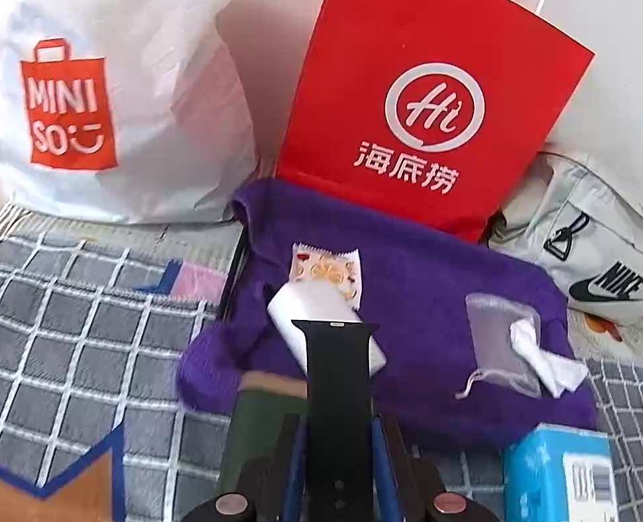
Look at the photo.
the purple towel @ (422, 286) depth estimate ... 38.9 centimeters
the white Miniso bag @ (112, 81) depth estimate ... 21.6 centimeters
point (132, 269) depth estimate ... 30.9 centimeters
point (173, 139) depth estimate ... 26.6 centimeters
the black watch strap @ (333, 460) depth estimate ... 10.0 centimeters
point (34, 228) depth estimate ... 30.5 centimeters
